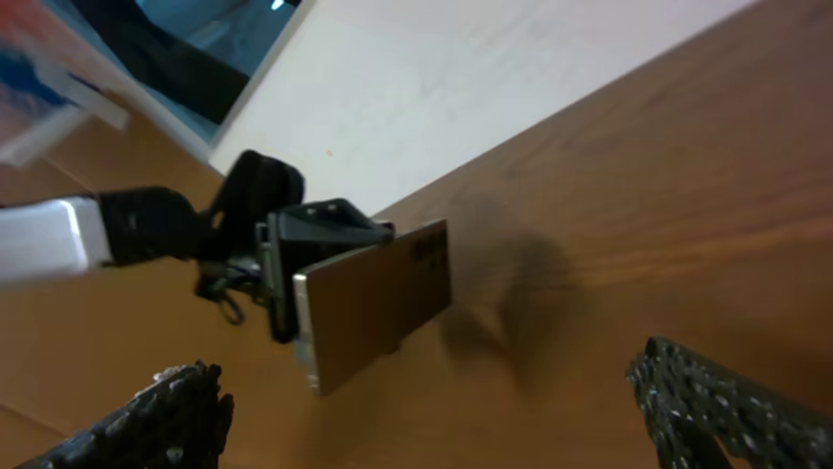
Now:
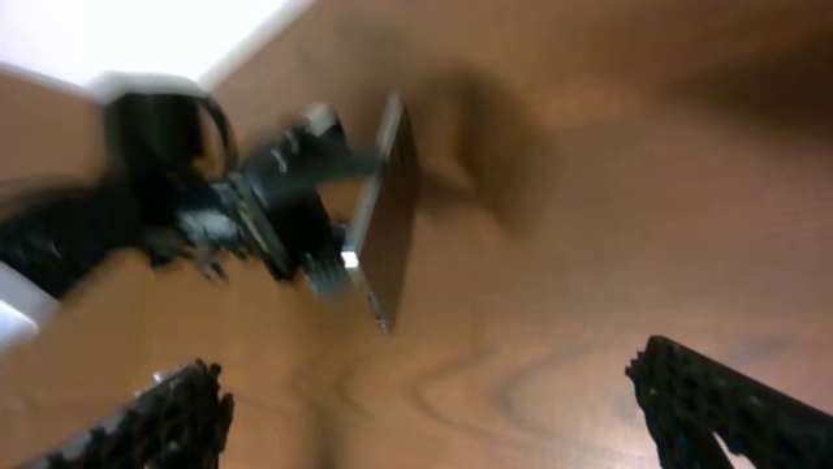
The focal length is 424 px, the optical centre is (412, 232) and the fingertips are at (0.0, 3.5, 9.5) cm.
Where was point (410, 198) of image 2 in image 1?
[423, 307]
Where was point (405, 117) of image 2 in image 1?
[441, 225]
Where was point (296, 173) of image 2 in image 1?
[312, 225]
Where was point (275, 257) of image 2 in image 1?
[277, 306]
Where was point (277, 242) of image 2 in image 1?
[281, 284]
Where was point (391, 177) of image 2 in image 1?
[396, 259]
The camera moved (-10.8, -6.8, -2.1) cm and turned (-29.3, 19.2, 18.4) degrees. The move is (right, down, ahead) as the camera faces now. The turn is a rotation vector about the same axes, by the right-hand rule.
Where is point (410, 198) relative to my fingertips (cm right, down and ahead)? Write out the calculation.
Same point in image 1: (423, 307)
Lens distortion: small
Without the rotation = (423, 307) rotated by (29.3, -19.2, -18.4) degrees = (261, 101)
Parallax in x = 261 - 410 = -149 px
Pixels from centre = 261 - 412 = -151 px
Depth = (focal length * move right - pixels from centre * move ahead) / parallax = (424 * (-10.8) - (-151) * (-2.1)) / (-149) = (-4579.2 - 317.1) / (-149) = -4896.3 / (-149) = 32.9 cm
Right of the camera = (x - centre x) * depth / focal length = (410 - 412) * 32.9 / 424 = -0.2 cm
Down from the camera = (y - centre y) * depth / focal length = (198 - 232) * 32.9 / 424 = -2.6 cm
Offset = (right, down, depth) - fingertips = (-0.2, -2.6, 32.9) - (0.0, 3.5, 9.5) = (-0.2, -6.1, 23.4) cm
Between the fingers? no
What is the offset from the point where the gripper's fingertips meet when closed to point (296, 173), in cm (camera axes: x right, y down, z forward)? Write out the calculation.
Same point in image 1: (312, 225)
Lens distortion: small
Without the rotation = (312, 225) rotated by (29.3, -19.2, -18.4) degrees = (74, 39)
Parallax in x = 74 - 296 = -222 px
Pixels from centre = 74 - 412 = -338 px
Depth = (focal length * move right - pixels from centre * move ahead) / parallax = (424 * (-10.8) - (-338) * (-2.1)) / (-222) = (-4579.2 - 709.8) / (-222) = -5289 / (-222) = 23.8 cm
Right of the camera = (x - centre x) * depth / focal length = (296 - 412) * 23.8 / 424 = -6.5 cm
Down from the camera = (y - centre y) * depth / focal length = (173 - 232) * 23.8 / 424 = -3.3 cm
Offset = (right, down, depth) - fingertips = (-6.5, -3.3, 23.8) - (0.0, 3.5, 9.5) = (-6.5, -6.8, 14.3) cm
Between the fingers? no
